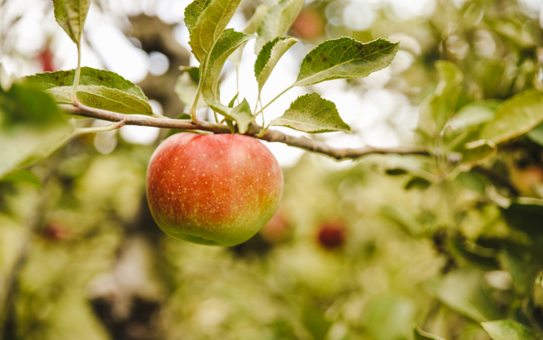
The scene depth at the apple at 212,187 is 8.6 in.
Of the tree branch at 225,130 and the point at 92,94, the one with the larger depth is the tree branch at 225,130.
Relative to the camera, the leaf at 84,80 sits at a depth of 8.8 in.
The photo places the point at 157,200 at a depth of 9.0 in.
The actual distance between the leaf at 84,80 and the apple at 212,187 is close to 3.6 in.
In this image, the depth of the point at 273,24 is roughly 9.8 in.
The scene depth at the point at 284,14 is 9.5 in.
